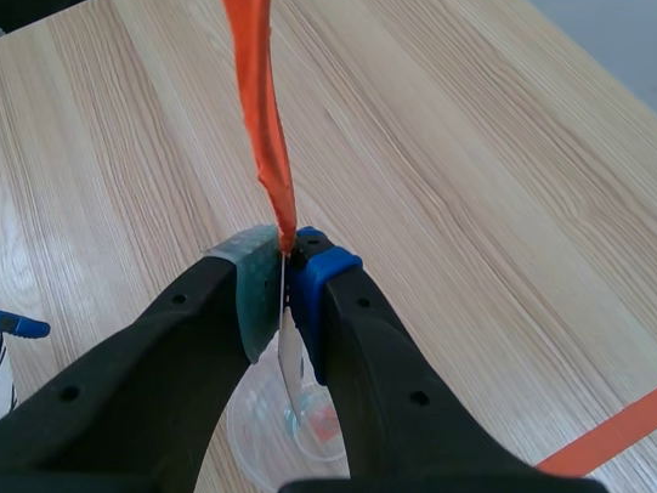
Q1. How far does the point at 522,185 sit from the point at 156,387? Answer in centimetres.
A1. They're about 40.0cm apart.

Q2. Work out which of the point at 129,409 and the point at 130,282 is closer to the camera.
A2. It looks like the point at 129,409 is nearer.

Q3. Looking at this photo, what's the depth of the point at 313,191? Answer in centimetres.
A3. Its depth is about 43.5cm.

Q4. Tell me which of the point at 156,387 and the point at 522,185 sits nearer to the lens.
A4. The point at 156,387 is the nearer one.

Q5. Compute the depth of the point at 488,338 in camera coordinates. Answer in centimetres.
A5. I'd say 36.5cm.

